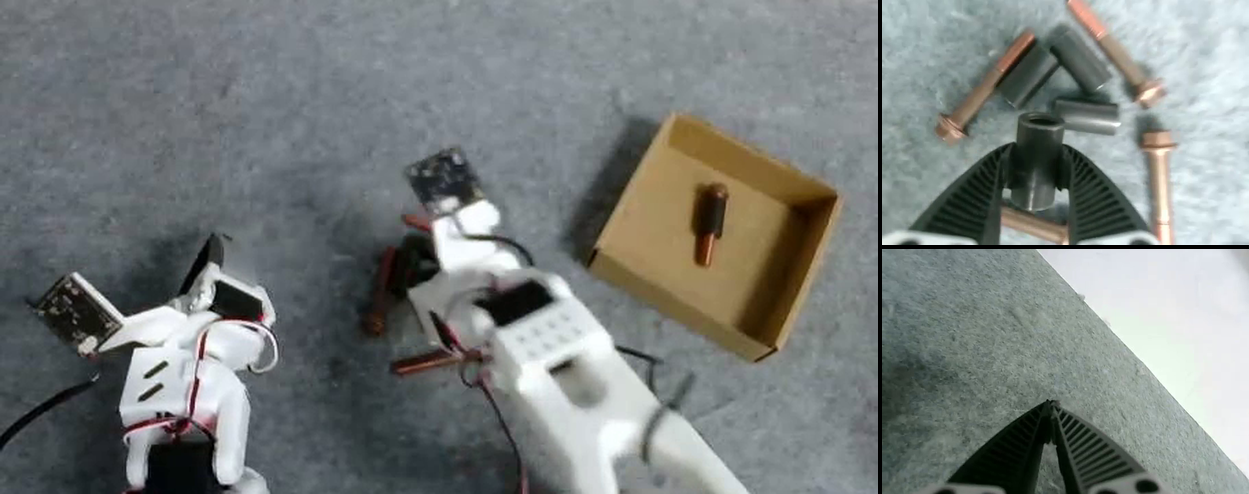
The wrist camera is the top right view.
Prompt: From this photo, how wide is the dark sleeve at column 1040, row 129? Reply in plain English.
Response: Width-wise, the dark sleeve at column 1040, row 129 comes in at 20 millimetres.

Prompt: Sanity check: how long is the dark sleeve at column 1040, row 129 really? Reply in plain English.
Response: Physically, the dark sleeve at column 1040, row 129 is about 40 millimetres in length.

